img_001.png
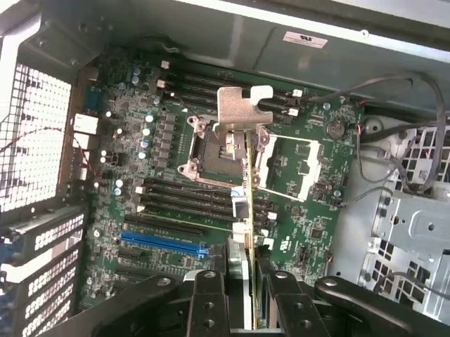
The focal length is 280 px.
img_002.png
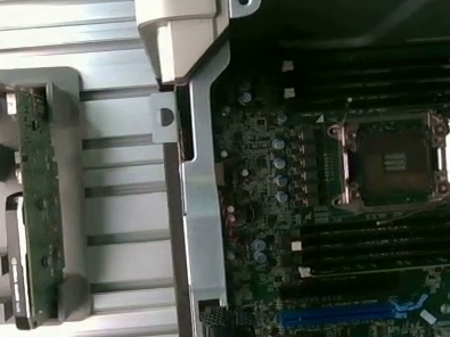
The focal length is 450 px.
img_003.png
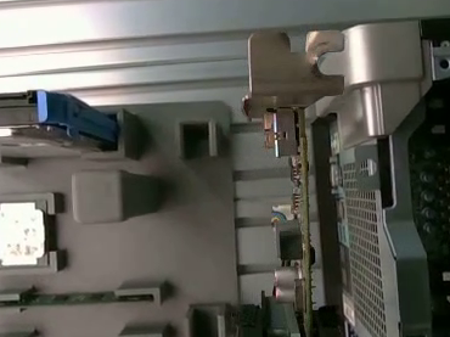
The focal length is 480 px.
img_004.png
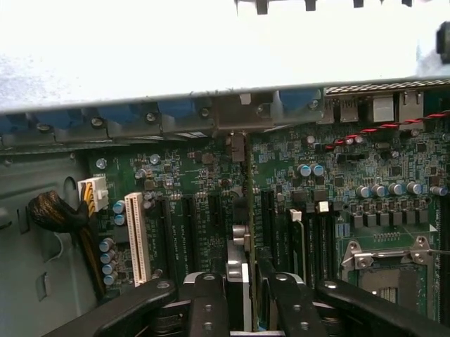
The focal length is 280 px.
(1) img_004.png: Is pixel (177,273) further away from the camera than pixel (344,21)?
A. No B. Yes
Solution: B. Yes
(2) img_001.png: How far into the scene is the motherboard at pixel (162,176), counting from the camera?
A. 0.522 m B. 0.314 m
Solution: B. 0.314 m
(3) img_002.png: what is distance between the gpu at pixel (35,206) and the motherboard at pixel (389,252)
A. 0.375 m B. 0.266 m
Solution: B. 0.266 m
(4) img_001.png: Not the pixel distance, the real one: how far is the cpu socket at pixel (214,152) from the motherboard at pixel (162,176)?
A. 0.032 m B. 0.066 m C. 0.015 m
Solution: B. 0.066 m
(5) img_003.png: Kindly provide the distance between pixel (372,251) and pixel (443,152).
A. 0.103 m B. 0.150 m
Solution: B. 0.150 m
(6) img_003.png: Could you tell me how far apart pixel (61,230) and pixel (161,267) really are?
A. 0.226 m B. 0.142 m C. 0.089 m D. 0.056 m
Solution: C. 0.089 m
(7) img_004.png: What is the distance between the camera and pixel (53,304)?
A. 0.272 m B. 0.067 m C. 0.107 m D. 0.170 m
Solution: D. 0.170 m
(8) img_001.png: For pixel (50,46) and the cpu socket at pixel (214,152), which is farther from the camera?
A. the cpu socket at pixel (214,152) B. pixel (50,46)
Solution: A. the cpu socket at pixel (214,152)
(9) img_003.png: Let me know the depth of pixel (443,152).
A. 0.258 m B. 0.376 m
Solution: B. 0.376 m
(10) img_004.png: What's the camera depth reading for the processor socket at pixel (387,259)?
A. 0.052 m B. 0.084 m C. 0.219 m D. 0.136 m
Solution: C. 0.219 m
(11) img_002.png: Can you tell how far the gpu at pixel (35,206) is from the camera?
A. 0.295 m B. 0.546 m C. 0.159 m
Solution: A. 0.295 m
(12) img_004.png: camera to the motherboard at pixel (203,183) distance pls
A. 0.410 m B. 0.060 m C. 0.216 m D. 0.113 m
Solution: C. 0.216 m
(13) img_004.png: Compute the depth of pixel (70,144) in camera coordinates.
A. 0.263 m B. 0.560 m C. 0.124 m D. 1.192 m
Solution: C. 0.124 m
